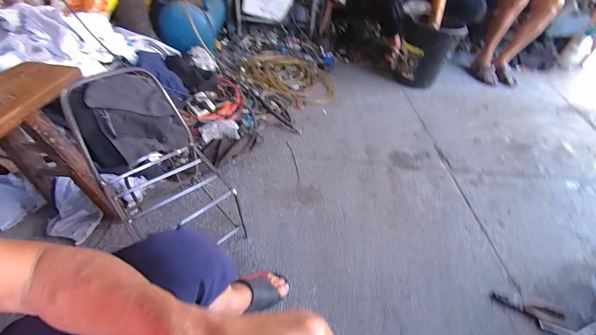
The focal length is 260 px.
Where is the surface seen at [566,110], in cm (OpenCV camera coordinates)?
(154.8, -32.7, 148.8)

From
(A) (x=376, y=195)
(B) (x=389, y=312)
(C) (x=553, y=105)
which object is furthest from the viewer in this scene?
(C) (x=553, y=105)

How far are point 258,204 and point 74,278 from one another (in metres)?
0.669

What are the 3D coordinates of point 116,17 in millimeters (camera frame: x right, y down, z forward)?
(-784, -650, 1116)

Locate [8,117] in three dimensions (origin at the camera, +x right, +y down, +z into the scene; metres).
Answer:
(-0.541, -0.093, 0.482)

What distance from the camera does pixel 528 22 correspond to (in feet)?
5.280

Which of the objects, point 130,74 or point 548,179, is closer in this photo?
point 130,74

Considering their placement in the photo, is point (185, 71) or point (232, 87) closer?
point (185, 71)

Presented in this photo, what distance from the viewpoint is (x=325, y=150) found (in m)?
1.090

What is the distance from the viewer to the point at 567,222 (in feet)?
3.044

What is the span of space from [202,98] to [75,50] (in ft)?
1.328

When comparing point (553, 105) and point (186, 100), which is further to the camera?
point (553, 105)

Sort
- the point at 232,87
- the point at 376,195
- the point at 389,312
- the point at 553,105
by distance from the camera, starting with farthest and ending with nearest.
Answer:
the point at 553,105 > the point at 232,87 > the point at 376,195 > the point at 389,312

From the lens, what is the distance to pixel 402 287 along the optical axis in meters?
0.733

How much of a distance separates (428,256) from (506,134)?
2.904 feet

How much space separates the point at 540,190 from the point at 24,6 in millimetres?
1899

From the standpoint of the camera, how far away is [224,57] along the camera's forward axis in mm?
1441

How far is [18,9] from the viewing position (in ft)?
2.474

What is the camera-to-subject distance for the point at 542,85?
5.682ft

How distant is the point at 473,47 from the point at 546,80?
0.528 m

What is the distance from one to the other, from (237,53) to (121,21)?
559 millimetres

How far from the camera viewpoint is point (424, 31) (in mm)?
1372

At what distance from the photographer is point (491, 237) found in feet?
2.825
